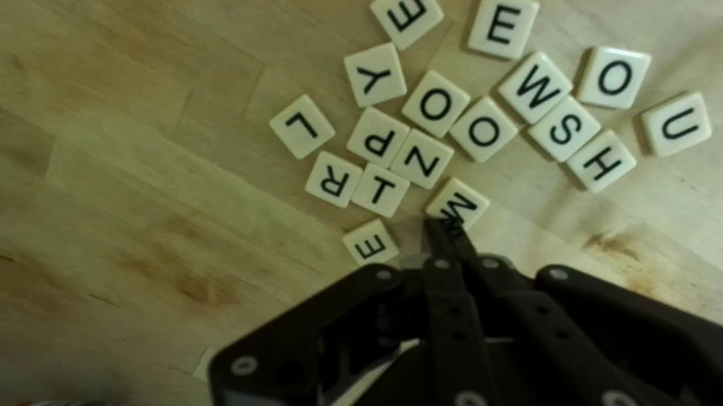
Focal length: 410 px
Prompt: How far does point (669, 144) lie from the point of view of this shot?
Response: 15.1 cm

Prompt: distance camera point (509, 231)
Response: 17.4 cm

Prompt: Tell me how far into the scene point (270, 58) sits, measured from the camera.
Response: 15.2 cm

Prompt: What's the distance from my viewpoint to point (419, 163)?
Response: 16.0 cm

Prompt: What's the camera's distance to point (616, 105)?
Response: 14.7 cm

